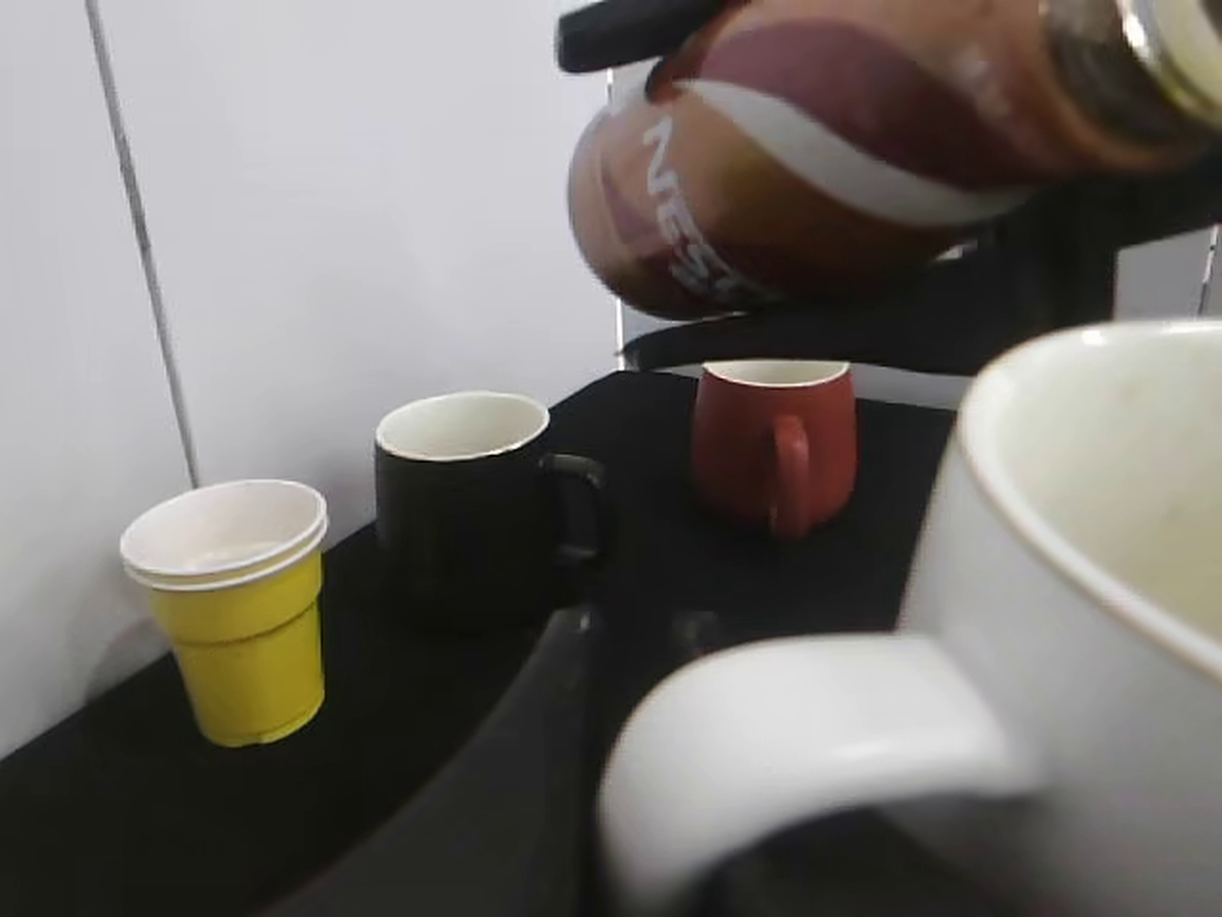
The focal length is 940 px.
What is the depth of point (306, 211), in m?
0.47
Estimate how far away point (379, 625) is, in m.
0.44
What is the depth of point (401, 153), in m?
0.52
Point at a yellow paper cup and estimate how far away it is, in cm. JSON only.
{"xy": [228, 614], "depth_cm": 34.0}
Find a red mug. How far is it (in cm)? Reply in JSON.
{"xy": [776, 438], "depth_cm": 48.2}
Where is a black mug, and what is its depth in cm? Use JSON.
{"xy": [470, 497], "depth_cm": 41.3}
